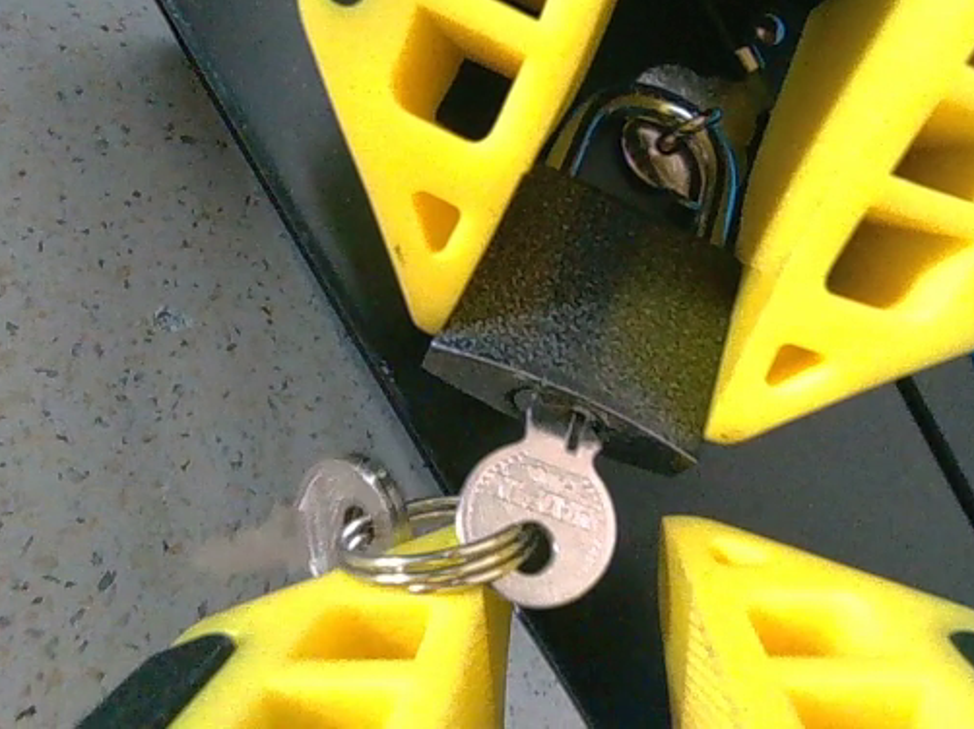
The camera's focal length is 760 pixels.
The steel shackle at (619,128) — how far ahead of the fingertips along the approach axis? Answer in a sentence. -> The forward offset of the steel shackle at (619,128) from the gripper's fingertips along the gripper's axis is 3.2 cm.
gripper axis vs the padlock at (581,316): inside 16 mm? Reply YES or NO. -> NO
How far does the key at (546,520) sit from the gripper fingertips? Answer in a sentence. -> The gap from the gripper tips to the key at (546,520) is around 1.7 cm.
